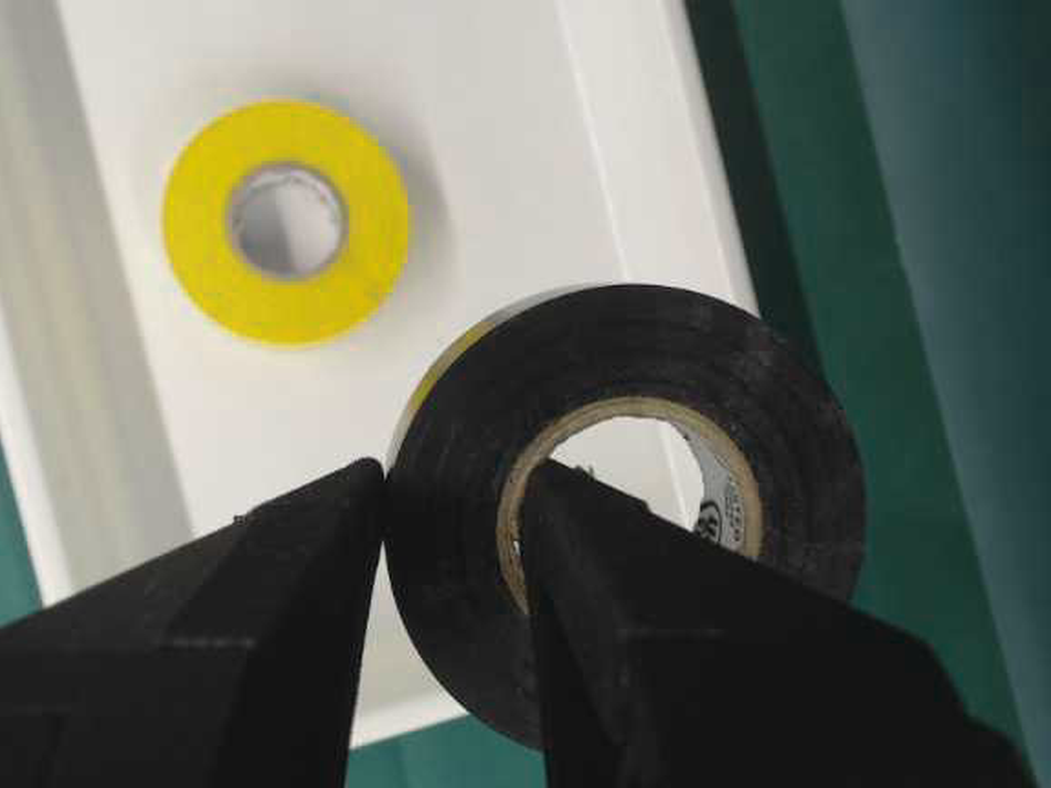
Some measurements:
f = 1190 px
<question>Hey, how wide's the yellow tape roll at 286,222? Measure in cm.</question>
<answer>7.3 centimetres</answer>
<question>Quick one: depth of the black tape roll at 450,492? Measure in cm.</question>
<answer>15.0 centimetres</answer>
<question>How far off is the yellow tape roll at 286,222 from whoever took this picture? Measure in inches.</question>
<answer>14.4 inches</answer>
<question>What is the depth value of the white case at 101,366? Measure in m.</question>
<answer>0.363 metres</answer>
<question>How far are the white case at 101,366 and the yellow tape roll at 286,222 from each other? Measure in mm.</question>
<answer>72 millimetres</answer>
